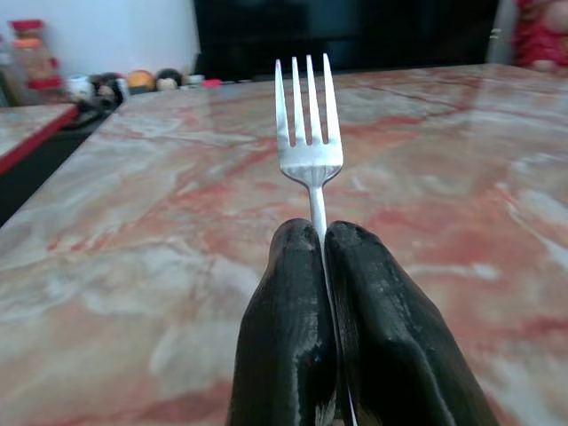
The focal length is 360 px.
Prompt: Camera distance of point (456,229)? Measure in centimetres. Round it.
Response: 28cm.

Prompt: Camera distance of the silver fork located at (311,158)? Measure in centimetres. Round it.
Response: 13cm.

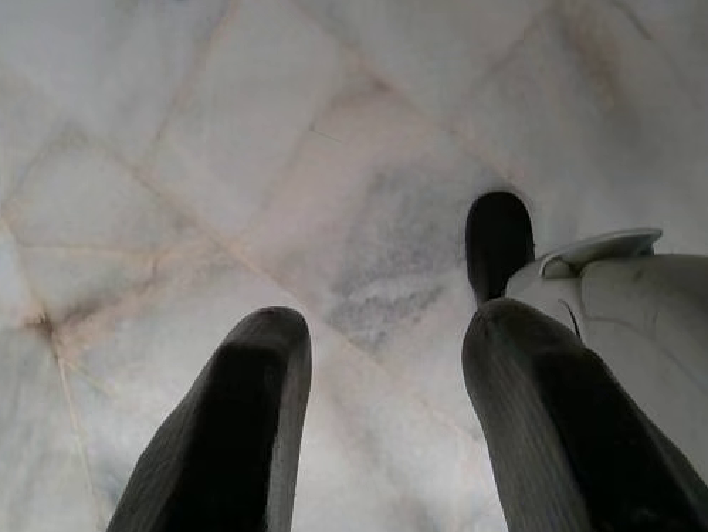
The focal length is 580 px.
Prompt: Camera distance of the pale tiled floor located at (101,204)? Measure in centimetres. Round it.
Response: 67cm.

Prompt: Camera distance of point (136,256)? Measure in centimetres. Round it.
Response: 67cm.

